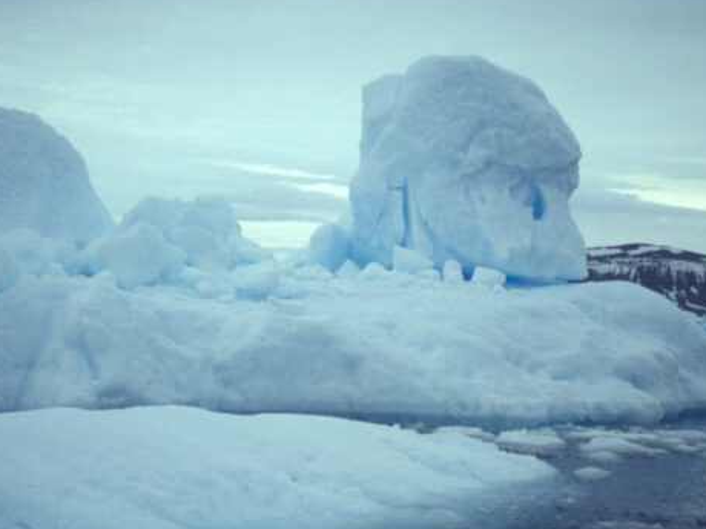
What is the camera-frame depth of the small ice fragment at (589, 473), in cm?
797.9
